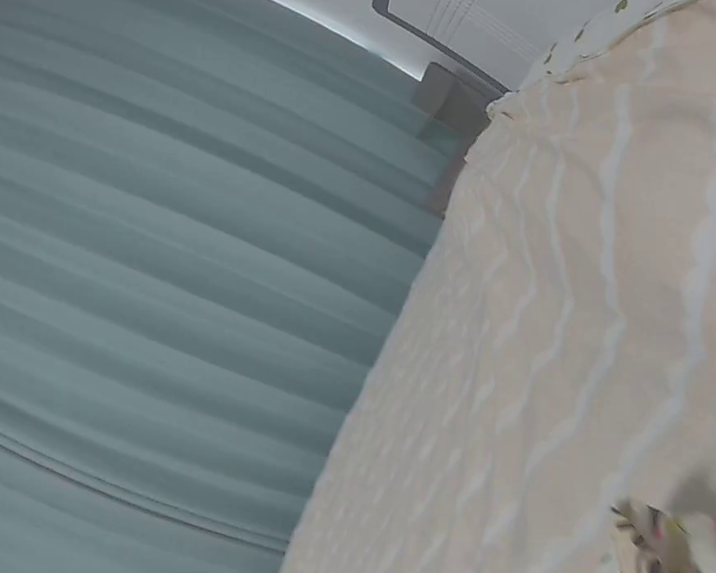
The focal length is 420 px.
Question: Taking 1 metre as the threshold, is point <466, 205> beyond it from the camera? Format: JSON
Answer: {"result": false}

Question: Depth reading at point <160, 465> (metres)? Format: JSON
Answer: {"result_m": 1.48}

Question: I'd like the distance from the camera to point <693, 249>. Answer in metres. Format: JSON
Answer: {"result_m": 0.18}

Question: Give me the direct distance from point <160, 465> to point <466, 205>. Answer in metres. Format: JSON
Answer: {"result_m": 1.45}

